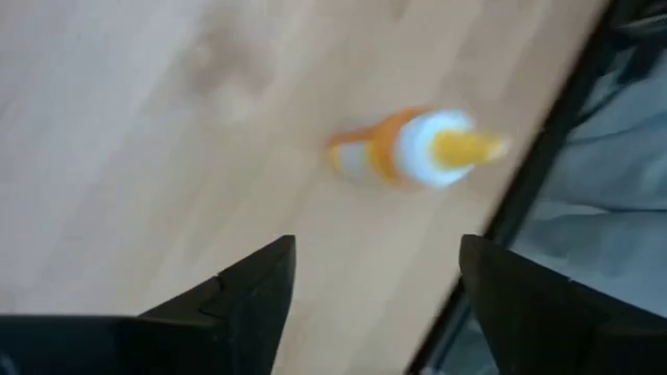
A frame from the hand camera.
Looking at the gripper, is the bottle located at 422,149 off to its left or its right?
Right
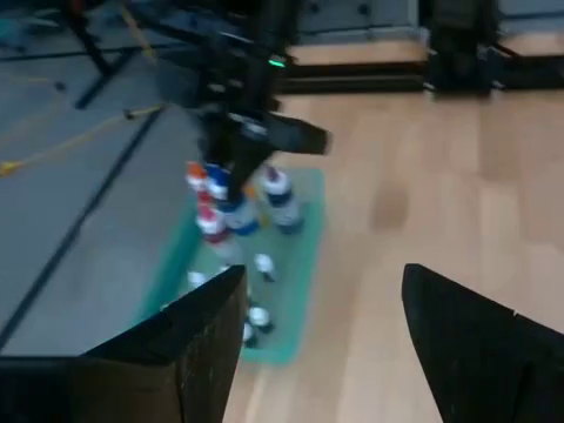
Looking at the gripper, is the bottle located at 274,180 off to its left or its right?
Left
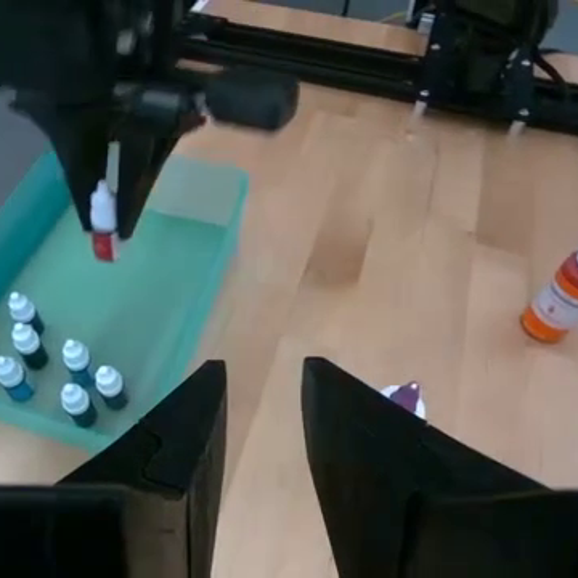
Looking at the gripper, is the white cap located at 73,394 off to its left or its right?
Left
